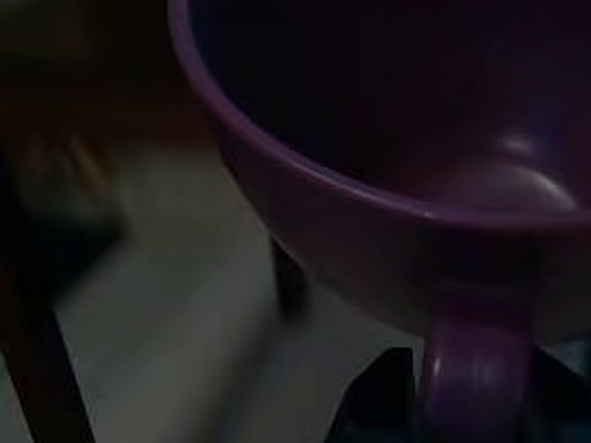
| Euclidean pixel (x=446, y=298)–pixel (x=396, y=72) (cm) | 7.9 |
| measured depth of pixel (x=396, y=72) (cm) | 17.0 |
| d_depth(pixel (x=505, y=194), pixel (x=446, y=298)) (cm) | 6.5 |
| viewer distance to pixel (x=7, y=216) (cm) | 76.9 |
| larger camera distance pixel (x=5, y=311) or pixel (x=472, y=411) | pixel (x=5, y=311) |
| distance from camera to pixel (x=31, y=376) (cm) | 83.9 |
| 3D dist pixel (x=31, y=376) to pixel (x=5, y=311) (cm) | 7.3 |
